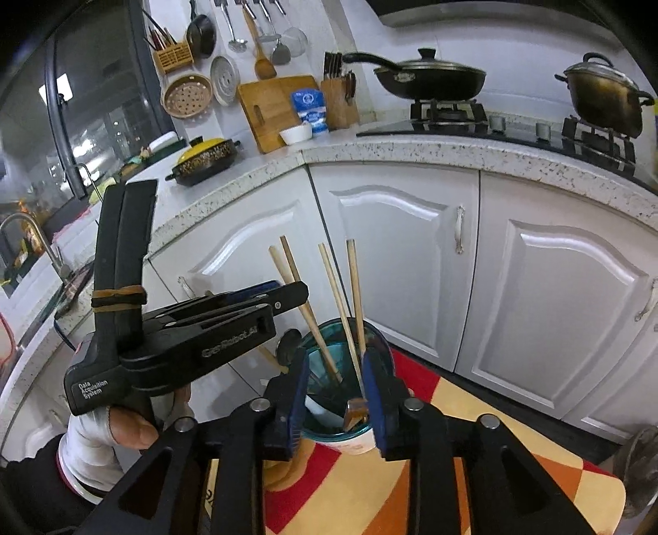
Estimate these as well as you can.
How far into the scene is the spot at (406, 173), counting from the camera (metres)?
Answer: 0.452 metres
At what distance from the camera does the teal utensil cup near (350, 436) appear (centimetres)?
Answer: 19.5 centimetres
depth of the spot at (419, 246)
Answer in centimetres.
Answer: 55.7 centimetres
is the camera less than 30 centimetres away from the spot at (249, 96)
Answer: no
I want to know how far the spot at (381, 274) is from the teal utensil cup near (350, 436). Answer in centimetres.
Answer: 57.4 centimetres
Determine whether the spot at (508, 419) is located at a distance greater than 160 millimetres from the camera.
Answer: yes
